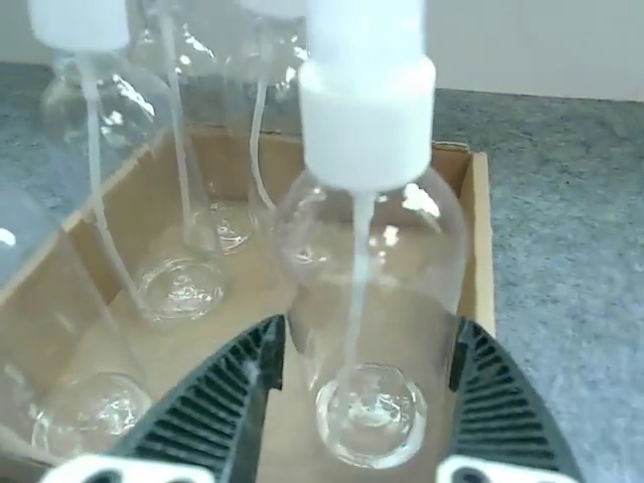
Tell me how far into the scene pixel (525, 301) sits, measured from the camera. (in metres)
~0.187 m
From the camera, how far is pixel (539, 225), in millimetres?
~220 mm
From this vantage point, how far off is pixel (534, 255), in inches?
~8.1 in
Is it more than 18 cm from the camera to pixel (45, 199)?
yes
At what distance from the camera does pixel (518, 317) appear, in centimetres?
~18.1 cm
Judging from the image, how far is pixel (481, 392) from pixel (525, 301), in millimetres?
~107 mm
